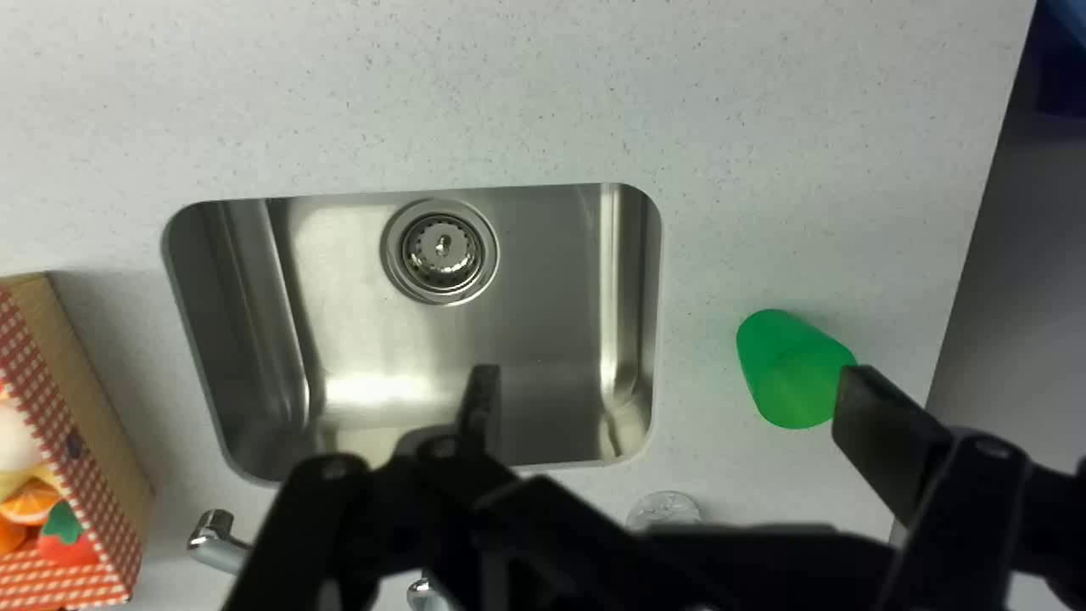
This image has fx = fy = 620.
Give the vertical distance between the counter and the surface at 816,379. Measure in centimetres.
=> Its height is 10.1 cm.
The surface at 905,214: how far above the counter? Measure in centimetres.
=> It's 0.0 cm up.
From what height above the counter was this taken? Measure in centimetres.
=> The camera is at 45.9 cm.
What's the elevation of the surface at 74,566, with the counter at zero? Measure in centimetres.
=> Its height is 7.7 cm.
